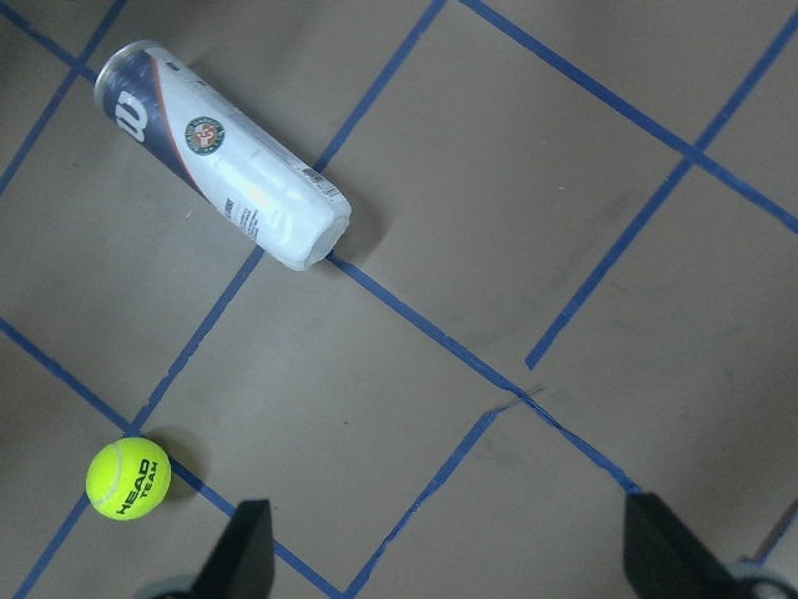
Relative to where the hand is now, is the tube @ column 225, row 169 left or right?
left
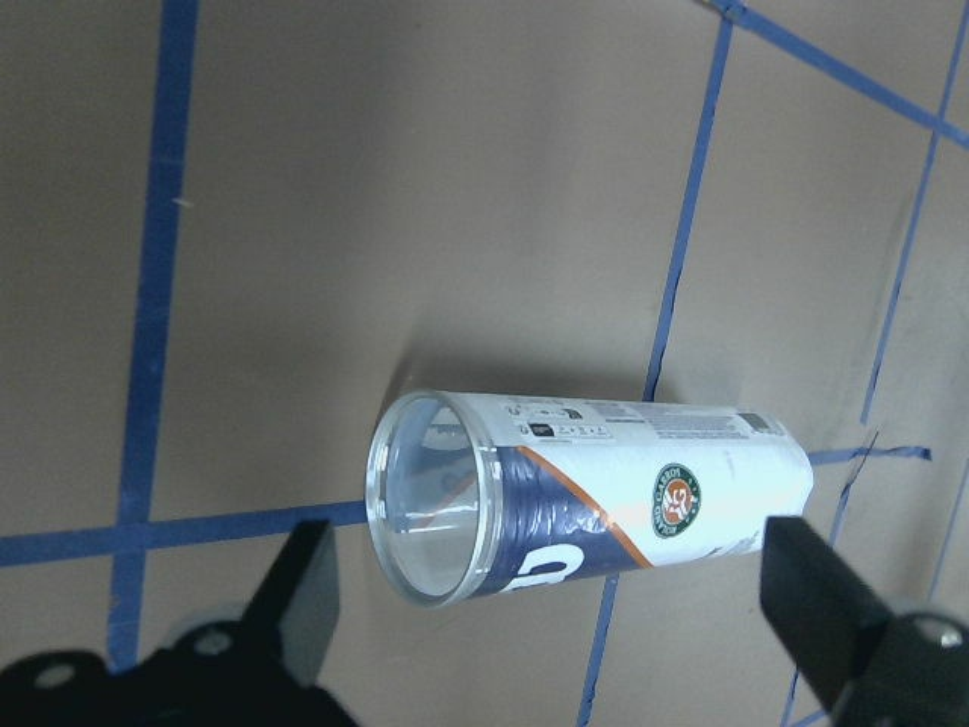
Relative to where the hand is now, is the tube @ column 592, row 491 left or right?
right
